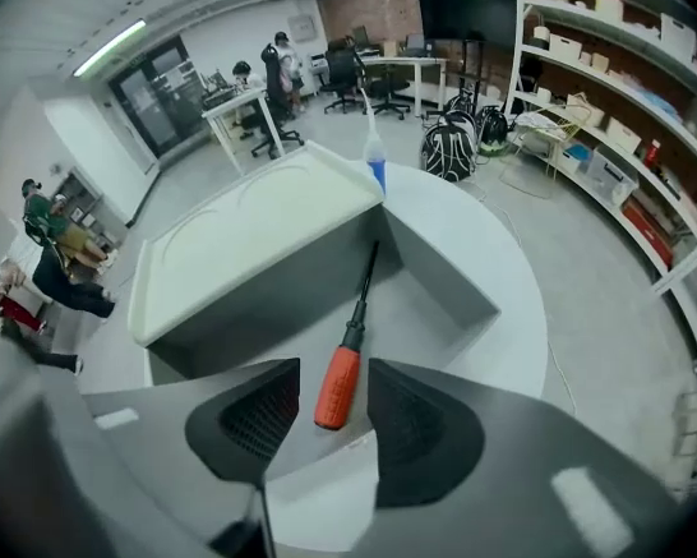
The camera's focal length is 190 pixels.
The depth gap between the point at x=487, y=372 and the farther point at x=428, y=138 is 0.920 meters.
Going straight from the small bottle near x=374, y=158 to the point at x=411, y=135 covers 2.079 meters.
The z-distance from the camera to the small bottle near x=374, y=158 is 0.218 meters.
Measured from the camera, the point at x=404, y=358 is 0.157 meters away.
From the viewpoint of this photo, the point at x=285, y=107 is 1.534 meters away.
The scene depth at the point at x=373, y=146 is 0.207 meters.
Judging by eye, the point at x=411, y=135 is 1.679 meters from the camera.
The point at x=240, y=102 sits 1.133 meters from the camera.
